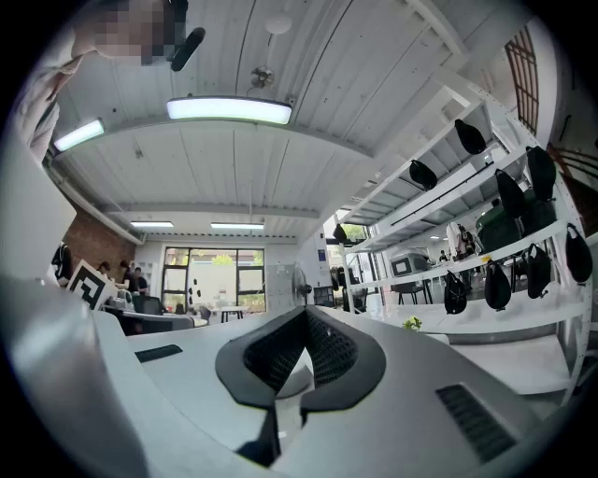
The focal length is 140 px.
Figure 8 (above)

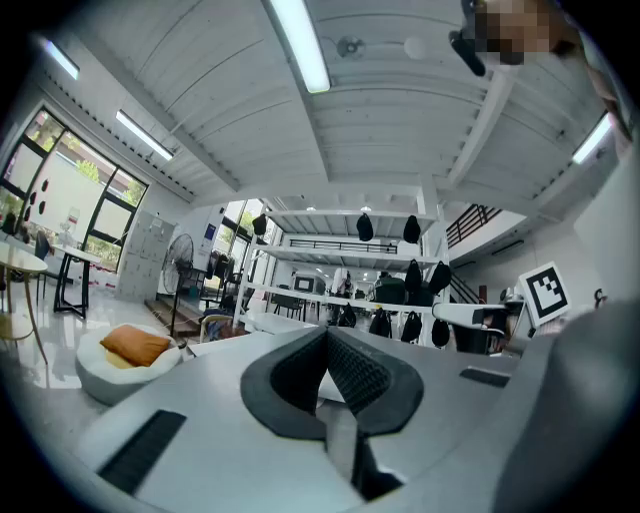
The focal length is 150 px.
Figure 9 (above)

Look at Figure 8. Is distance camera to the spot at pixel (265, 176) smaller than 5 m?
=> Yep
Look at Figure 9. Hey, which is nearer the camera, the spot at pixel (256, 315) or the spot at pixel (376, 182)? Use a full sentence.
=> Of the spot at pixel (256, 315) and the spot at pixel (376, 182), the camera is closer to the spot at pixel (256, 315).
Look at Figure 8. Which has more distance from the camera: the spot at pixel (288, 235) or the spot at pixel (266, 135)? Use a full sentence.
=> Comparing the spot at pixel (266, 135) with the spot at pixel (288, 235), the object at greater depth is the spot at pixel (288, 235).
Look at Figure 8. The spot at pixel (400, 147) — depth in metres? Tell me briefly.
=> The depth of the spot at pixel (400, 147) is 1.55 m.
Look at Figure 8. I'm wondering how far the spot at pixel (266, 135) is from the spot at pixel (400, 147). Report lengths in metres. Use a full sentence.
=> Measured in 3D, the distance from the spot at pixel (400, 147) to the spot at pixel (266, 135) is 1.84 m.
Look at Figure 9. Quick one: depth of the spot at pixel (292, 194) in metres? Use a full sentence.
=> Looking through the camera, the spot at pixel (292, 194) is about 2.52 m away.
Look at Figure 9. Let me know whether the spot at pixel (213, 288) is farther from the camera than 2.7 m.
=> Yep
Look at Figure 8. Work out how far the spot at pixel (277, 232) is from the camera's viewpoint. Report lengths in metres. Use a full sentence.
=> From where the picture was taken, the spot at pixel (277, 232) is about 4.71 m away.
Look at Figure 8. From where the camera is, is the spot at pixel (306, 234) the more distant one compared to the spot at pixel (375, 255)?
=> Yep
